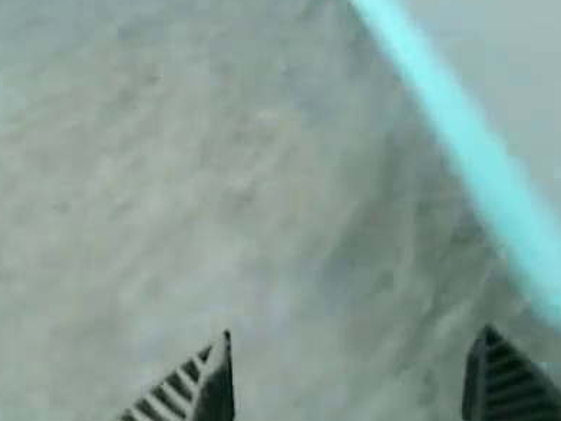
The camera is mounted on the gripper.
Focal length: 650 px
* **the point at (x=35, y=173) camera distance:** 11.1 in
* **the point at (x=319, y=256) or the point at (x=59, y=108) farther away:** the point at (x=59, y=108)
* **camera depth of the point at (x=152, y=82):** 11.2 in
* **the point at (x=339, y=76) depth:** 10.4 in
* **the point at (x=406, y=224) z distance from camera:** 9.4 in
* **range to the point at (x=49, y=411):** 9.6 in
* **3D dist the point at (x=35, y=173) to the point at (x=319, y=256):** 5.1 in
